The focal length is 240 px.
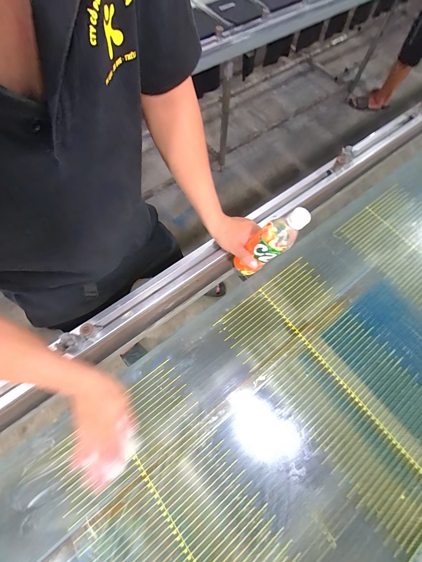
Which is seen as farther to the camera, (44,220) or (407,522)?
(407,522)

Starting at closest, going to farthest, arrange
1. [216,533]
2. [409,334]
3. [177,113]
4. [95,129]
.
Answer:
[95,129] → [177,113] → [216,533] → [409,334]

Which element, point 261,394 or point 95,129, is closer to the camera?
point 95,129

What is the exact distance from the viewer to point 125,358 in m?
1.181

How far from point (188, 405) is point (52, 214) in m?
0.400

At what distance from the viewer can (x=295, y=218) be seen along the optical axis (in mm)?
386

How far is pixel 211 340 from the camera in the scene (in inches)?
20.17

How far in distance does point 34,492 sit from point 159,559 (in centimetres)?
23.7

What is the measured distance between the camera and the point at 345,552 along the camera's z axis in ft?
1.276

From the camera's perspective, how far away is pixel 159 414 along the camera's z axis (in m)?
0.459

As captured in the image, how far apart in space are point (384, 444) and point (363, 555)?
6.69 inches

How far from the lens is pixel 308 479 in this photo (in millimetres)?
424

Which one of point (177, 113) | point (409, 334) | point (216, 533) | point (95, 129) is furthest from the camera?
point (409, 334)

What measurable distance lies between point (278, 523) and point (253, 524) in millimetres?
42

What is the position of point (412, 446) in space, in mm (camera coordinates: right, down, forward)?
(396, 326, 470)

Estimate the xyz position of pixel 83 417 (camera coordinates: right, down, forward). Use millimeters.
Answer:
(-221, 237, 415)

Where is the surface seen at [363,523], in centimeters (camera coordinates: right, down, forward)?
(25.6, 40.9, 40.3)

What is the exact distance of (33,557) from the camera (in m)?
0.377

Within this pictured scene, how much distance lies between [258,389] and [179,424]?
0.167m

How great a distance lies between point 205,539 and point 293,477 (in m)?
0.178

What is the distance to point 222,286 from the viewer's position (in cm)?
142.8

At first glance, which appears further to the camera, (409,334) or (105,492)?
(409,334)

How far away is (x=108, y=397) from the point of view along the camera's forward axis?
1.404 ft
